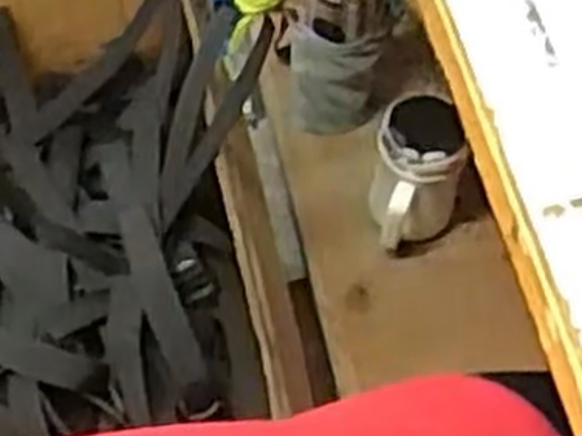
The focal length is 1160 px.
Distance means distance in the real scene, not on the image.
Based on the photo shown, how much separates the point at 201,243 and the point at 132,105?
0.167 metres

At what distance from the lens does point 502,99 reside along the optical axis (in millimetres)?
436

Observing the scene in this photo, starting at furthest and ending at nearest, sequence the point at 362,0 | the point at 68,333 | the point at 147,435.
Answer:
the point at 362,0, the point at 68,333, the point at 147,435

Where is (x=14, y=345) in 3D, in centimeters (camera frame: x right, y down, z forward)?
(-19.9, 9.1, 83.6)

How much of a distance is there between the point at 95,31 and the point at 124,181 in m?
0.143

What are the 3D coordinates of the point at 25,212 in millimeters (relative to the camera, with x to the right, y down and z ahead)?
(-204, -4, 886)

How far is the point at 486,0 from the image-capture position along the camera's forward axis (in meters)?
0.466

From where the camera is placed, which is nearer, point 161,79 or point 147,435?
point 147,435

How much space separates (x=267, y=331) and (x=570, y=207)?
1.262 ft

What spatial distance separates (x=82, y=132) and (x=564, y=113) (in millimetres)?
623

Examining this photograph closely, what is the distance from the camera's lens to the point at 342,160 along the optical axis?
110.5 cm

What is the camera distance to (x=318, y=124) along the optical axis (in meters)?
1.111

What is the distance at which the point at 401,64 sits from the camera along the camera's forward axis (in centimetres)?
119.5

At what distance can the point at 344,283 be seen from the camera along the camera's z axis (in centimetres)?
103.7

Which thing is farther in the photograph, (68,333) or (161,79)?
(161,79)

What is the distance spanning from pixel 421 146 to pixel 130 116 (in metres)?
0.246

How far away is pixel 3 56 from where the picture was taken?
3.191ft

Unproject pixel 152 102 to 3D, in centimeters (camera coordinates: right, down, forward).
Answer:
(-11.8, -9.8, 97.7)

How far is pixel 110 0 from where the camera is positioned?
93.6cm

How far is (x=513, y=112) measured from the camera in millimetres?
432

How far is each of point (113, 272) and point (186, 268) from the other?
54mm

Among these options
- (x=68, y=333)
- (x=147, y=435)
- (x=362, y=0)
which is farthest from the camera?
(x=362, y=0)
